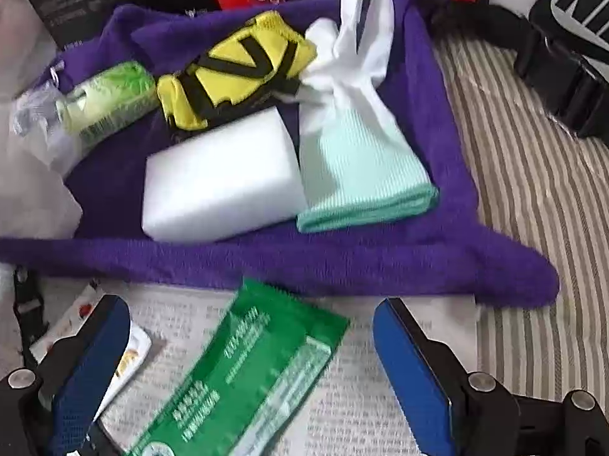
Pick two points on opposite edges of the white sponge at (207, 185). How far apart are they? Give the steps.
True size ~ 8.1 cm
Opposite edges: (143, 206), (296, 158)
Size in the image = sqrt((296 - 143)**2 + (206 - 158)**2) = 160 px
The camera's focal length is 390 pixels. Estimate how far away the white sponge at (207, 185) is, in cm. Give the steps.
Depth = focal length * true size / size in the image = 390 * 8.1 / 160 = 19.7 cm
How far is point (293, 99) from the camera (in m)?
0.24
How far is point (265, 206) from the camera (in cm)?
18.0
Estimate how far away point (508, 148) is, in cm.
19.6
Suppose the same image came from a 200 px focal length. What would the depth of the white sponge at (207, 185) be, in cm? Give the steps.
Depth = focal length * true size / size in the image = 200 * 8.1 / 160 = 10.1 cm
